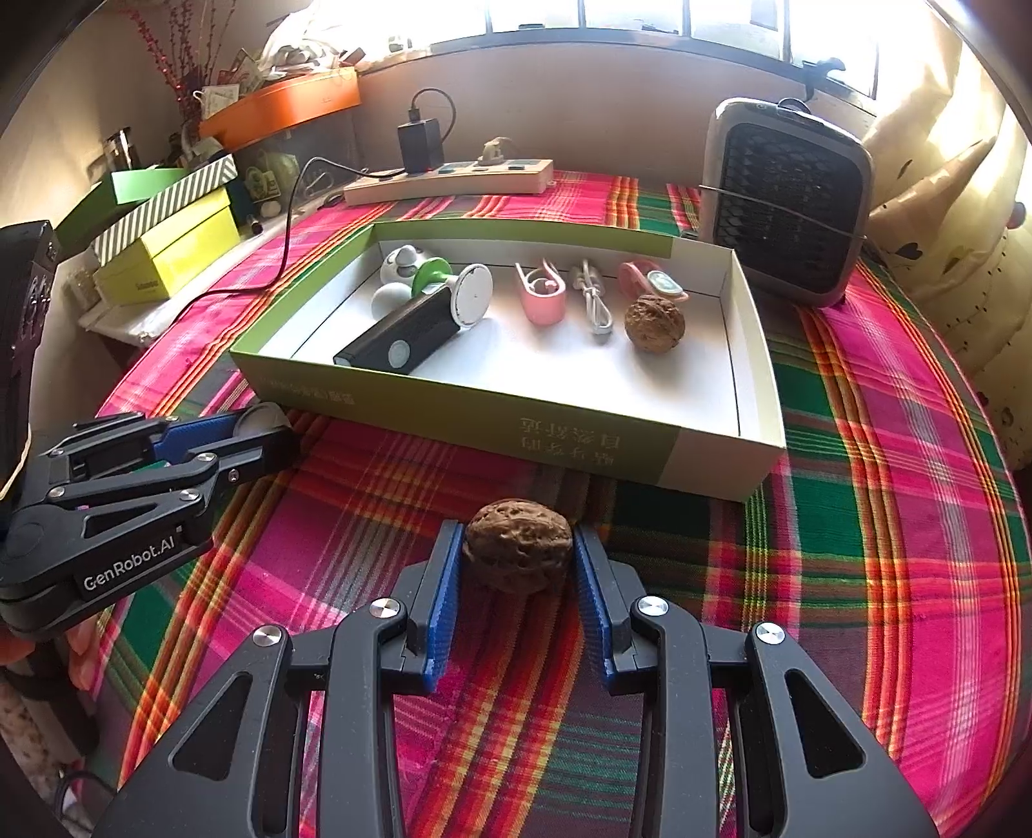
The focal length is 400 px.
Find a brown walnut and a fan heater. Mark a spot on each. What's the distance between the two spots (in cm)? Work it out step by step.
Brown walnut: pixel (518, 539), depth ~ 10.2 cm
Fan heater: pixel (791, 200), depth ~ 16.6 cm
Gap across the image ~ 23.8 cm
Depth gap = 16.6 - 10.2 = 6.4 cm
Straight-line distance = sqrt(gap across the image**2 + depth gap**2) = sqrt(23.8**2 + 6.4**2) = 24.6 cm
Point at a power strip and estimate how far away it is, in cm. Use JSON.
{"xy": [452, 178], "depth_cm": 36.5}
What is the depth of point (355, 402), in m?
0.153
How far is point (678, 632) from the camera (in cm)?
6.7
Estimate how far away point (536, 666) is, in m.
0.103
